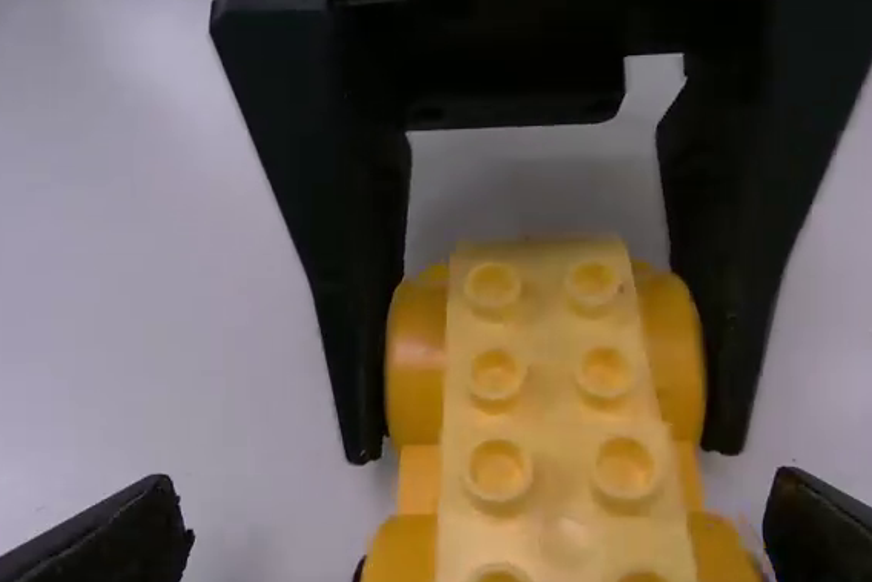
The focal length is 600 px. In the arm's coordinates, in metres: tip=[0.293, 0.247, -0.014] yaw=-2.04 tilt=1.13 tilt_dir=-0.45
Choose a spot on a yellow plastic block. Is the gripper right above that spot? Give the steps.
Yellow plastic block: pixel (565, 547)
Going straight down, the gripper lands at: (474, 505)
Offset right in the image: about 0.012 m
Offset up in the image: about -0.011 m
Image right, in the arm's axes = (cos(yaw), sin(yaw)) = (cos(-2.04), sin(-2.04)) = (-0.452, -0.892)
Image up, in the arm's axes = (-sin(yaw), cos(yaw)) = (0.892, -0.452)
Move = offset right * image right + offset up * image up = 0.012 * (-0.452, -0.892) + (-0.011) * (0.892, -0.452) = (-0.015, -0.006) m
Target = tip + move = (0.293, 0.247) + (-0.015, -0.006) = (0.278, 0.241) m
Length of the move = sqrt((-0.015)^2 + (-0.006)^2) = 0.016 m
Lined up (within 0.02 m)? 0.016 < 0.02, so yes
